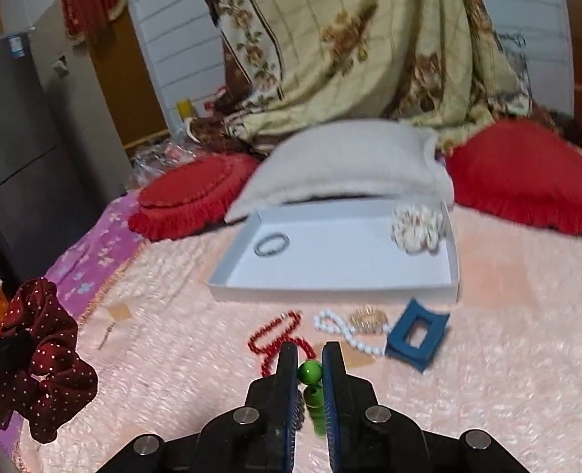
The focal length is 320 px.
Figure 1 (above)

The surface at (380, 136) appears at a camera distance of 58.2 centimetres.
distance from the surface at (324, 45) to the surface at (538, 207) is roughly 82.6 centimetres
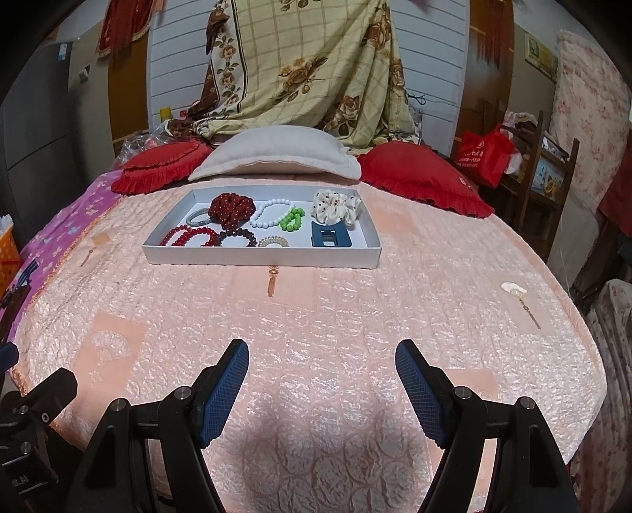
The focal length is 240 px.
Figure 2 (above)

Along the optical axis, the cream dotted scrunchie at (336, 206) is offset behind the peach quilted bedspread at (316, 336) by 15.9 centimetres.
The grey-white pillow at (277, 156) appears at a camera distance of 51.2 centimetres.
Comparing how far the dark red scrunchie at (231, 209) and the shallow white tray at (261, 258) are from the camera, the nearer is the shallow white tray.
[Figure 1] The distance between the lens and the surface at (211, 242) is 60.9 centimetres.
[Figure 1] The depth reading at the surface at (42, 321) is 14.7 centimetres.
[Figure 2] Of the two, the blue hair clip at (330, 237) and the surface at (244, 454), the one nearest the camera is the surface at (244, 454).
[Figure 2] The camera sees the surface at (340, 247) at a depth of 30.1 centimetres.
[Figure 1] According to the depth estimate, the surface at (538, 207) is 41.4 centimetres from the camera.
